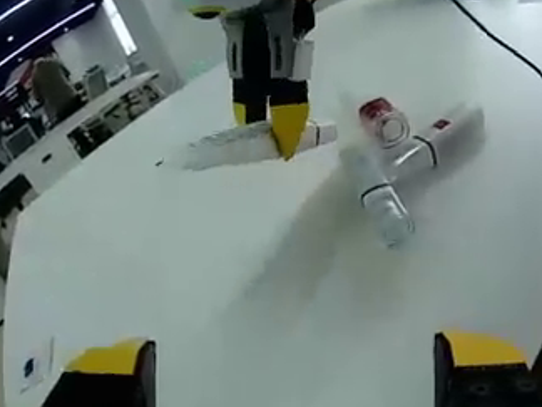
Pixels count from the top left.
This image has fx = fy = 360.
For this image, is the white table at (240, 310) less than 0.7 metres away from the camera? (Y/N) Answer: Y
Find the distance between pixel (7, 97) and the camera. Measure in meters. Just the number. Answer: 3.70
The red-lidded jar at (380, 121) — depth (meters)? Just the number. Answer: 0.36
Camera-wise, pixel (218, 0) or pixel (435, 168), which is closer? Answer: pixel (218, 0)
